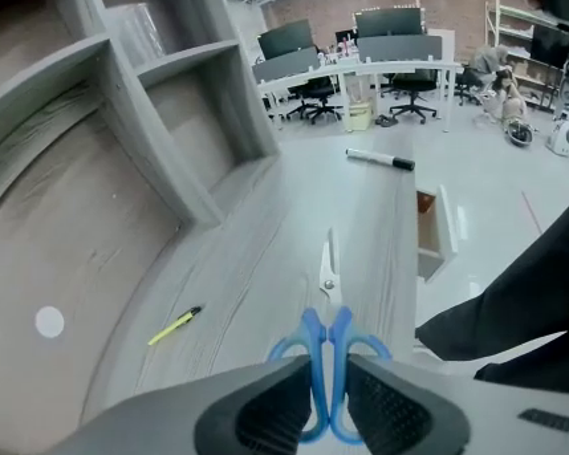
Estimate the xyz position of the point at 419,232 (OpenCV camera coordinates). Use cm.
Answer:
(30.3, 0.4, 38.8)

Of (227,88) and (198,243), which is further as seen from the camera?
(227,88)

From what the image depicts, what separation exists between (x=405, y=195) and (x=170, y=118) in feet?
1.554

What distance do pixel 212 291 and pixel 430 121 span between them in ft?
9.704

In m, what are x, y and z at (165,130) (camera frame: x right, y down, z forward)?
(-0.172, -0.139, 0.267)

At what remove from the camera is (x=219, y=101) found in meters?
0.468

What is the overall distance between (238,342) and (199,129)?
1.530 feet

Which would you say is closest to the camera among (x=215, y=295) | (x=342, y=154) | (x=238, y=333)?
(x=238, y=333)

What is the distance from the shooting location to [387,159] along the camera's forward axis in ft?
1.081

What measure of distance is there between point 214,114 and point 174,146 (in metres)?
0.263

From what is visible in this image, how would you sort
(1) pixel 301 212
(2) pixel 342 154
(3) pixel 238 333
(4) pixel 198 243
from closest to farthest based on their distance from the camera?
(3) pixel 238 333 → (1) pixel 301 212 → (4) pixel 198 243 → (2) pixel 342 154

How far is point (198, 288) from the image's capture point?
0.280m

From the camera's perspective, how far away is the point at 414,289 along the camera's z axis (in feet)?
0.542

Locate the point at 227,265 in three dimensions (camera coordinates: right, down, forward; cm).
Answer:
(-8.3, 5.4, 28.8)

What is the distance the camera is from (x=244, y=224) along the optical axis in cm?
34.3

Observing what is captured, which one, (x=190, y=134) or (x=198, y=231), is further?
(x=190, y=134)

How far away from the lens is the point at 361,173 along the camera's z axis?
0.336 metres

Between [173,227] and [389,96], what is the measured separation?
163.43 inches

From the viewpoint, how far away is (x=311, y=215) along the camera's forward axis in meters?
0.299

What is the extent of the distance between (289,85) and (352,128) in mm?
896

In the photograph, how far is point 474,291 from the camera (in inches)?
25.68

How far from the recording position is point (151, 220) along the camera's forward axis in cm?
38.1

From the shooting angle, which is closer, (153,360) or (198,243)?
(153,360)
